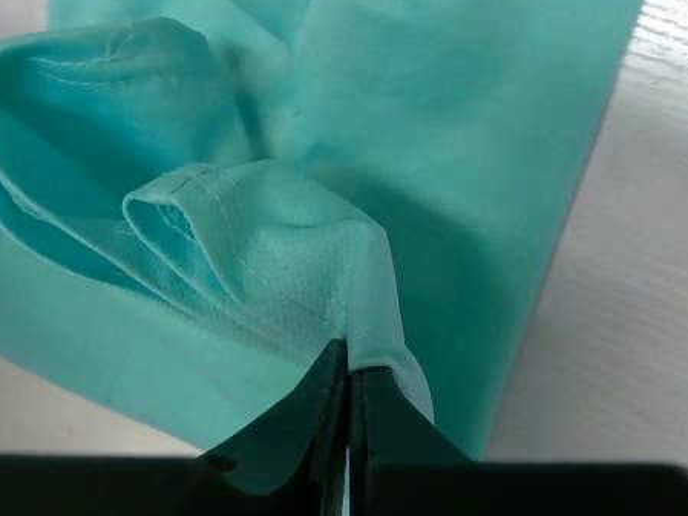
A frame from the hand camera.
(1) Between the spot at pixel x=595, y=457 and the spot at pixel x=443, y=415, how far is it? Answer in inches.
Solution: 2.2
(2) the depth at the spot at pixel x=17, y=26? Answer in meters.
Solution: 0.268
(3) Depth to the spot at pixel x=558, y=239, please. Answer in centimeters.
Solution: 19.3
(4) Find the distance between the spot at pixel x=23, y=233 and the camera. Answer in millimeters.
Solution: 171
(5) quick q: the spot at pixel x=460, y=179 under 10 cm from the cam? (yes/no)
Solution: No
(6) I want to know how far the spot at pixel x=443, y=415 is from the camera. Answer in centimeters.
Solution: 22.7
